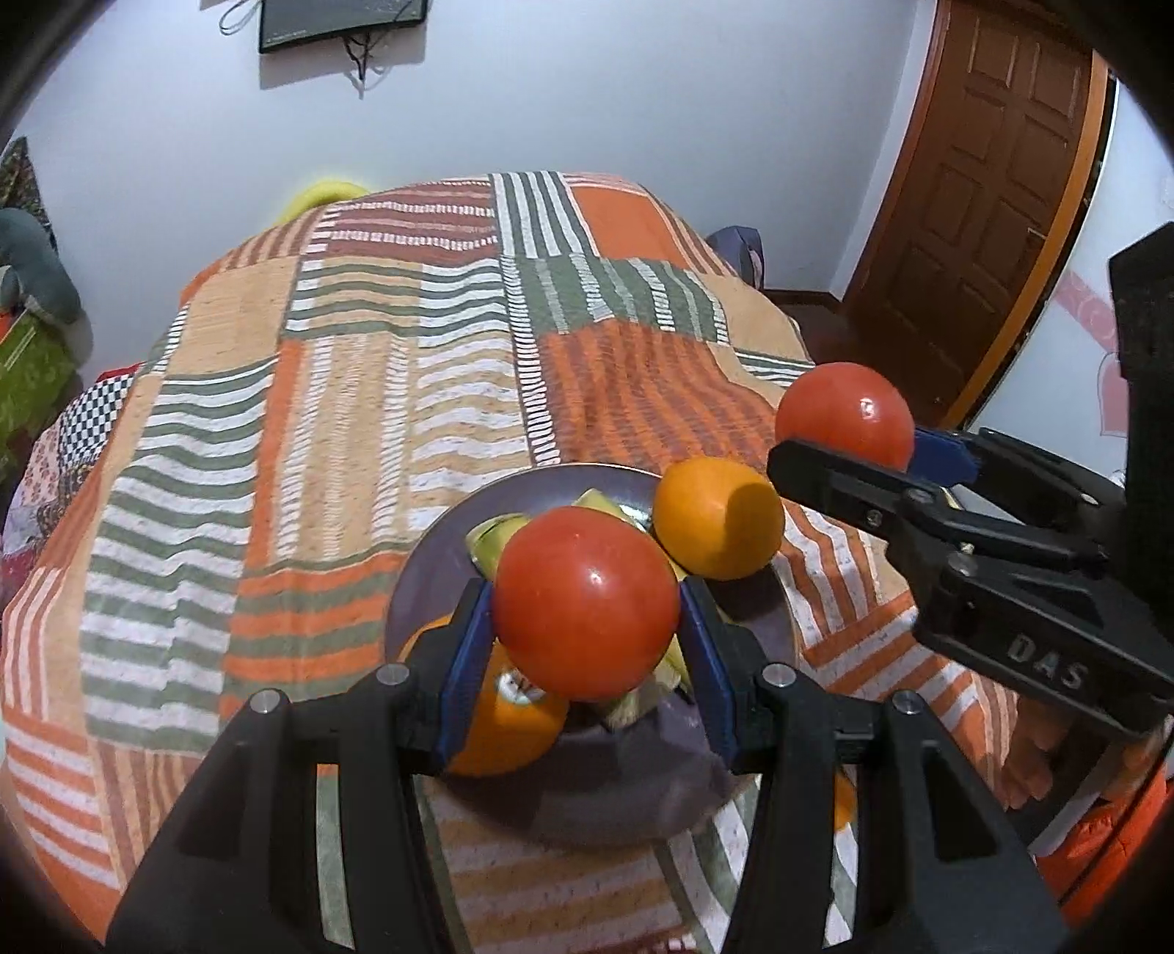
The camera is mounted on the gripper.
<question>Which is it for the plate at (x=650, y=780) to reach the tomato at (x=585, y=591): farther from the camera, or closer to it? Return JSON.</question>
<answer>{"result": "closer"}</answer>
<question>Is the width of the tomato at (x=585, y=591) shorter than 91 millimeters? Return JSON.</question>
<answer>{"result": true}</answer>
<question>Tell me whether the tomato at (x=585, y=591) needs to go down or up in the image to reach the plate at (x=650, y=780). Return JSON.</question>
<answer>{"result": "down"}</answer>
